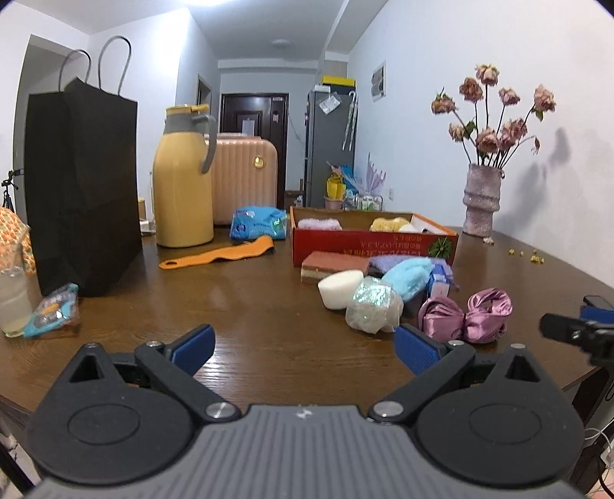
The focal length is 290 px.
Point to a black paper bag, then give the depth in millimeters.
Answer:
[83,192], 302 millimeters

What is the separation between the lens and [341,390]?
0.746 feet

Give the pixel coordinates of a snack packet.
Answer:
(54, 309)

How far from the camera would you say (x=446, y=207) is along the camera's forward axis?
4.574 feet

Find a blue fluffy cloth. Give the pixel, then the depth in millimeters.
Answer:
(409, 275), 348 millimeters

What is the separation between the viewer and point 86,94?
27.0cm

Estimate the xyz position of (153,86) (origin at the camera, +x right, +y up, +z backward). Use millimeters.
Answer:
(-1575, 1743, -2267)

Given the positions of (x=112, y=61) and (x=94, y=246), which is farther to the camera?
(x=112, y=61)

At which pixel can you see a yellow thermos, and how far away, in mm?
(184,180), 538 mm

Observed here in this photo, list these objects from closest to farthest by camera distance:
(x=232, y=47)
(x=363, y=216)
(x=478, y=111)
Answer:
1. (x=363, y=216)
2. (x=478, y=111)
3. (x=232, y=47)

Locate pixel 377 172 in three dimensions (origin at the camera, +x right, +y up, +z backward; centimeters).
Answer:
(64.0, 74.5, -244.4)

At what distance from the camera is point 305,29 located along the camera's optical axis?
284.0 centimetres

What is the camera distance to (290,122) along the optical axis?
4.582 metres

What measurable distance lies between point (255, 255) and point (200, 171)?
8.41 inches

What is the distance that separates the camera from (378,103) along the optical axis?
2.304 m

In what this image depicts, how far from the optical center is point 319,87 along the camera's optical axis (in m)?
2.914

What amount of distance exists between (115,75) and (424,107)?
10.092 ft

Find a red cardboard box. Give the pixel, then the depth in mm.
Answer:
(368, 246), 497 mm

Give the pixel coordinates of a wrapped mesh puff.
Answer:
[372,305]

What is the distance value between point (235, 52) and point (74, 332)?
4732 millimetres

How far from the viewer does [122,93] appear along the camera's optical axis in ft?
7.294

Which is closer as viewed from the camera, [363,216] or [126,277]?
[126,277]

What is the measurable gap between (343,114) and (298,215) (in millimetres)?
2834
